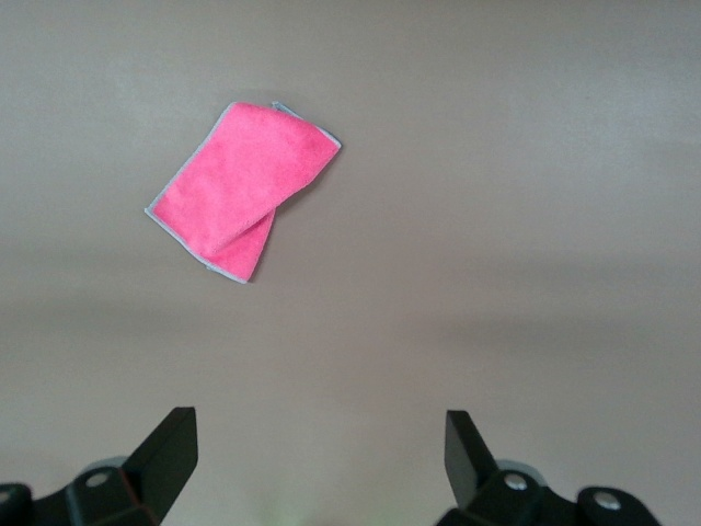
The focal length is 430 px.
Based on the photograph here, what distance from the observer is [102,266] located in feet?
1.914

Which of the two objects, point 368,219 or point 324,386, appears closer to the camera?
point 368,219

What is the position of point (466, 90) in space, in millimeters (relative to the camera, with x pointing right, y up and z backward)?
(138, 213, -516)

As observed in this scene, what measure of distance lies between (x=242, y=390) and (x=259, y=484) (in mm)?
164

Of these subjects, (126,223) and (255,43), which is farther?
(126,223)

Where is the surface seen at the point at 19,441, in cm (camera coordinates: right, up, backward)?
(-52.0, -27.4, -65.4)

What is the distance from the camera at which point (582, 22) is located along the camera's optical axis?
494mm

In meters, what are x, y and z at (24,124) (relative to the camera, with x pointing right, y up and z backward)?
(-0.424, 0.181, -0.542)

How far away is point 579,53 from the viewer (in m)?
0.502

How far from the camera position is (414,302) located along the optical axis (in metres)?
0.579

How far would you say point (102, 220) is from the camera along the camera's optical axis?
569 millimetres

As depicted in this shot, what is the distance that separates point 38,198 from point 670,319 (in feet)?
2.859

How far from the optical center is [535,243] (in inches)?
21.86

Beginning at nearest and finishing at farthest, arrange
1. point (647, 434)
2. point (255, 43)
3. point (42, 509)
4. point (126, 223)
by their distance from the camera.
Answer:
1. point (42, 509)
2. point (255, 43)
3. point (126, 223)
4. point (647, 434)

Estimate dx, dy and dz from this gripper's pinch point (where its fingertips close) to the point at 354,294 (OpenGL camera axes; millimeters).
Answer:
(12, 20, -415)

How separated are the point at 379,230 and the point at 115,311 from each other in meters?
0.391

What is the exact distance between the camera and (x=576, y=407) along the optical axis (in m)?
0.605

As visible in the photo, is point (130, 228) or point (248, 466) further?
point (248, 466)

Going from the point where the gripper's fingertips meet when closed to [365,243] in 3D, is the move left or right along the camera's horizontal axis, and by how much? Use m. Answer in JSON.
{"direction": "right", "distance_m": 0.027}

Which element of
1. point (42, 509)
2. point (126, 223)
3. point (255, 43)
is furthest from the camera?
point (126, 223)

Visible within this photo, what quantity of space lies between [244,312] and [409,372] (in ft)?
0.807

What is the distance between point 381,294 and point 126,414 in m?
0.429

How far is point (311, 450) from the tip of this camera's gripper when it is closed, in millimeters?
526

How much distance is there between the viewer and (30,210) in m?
0.568

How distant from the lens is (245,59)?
0.516m

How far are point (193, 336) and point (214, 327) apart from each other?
3.5 centimetres

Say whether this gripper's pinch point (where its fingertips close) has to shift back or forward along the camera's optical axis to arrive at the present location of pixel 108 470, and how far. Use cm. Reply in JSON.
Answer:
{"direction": "back", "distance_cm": 5.2}
